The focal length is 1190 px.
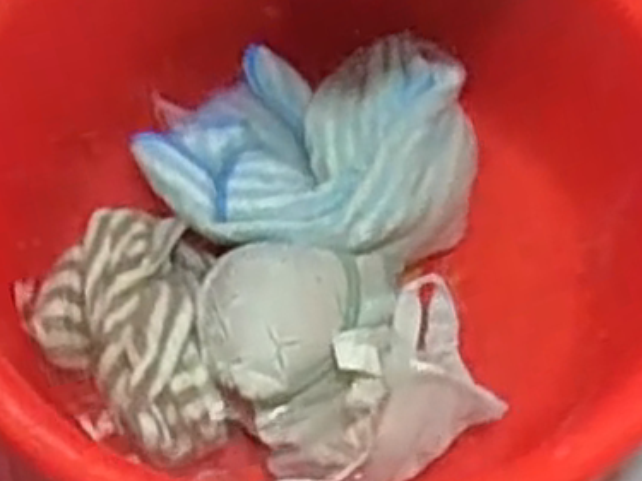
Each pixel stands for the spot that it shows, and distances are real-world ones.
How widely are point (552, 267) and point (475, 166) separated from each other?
107 mm

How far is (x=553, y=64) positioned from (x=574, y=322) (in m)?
0.20

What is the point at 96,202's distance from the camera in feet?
2.80

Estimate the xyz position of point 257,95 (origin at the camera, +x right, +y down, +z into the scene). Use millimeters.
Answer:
(-47, -106, 891)

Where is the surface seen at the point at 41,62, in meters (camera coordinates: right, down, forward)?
(-0.189, -0.119, 0.815)

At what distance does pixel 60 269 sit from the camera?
2.618 feet

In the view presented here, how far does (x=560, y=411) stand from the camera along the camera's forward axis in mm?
748

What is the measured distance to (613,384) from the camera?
72.1 cm

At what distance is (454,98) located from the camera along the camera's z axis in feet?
2.88

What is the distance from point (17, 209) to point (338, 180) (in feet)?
0.72

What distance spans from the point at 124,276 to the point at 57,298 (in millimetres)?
49

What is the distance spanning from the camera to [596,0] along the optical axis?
0.85m

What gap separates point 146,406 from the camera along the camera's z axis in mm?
740

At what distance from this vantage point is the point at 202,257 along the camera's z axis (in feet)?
2.80

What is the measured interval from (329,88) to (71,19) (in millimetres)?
189

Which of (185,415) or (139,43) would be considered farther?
(139,43)

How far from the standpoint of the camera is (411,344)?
0.78 m

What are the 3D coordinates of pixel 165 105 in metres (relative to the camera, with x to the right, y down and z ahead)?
(-0.116, -0.099, 0.890)

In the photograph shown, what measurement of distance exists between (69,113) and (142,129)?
0.204ft

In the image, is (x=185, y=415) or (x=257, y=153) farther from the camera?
(x=257, y=153)
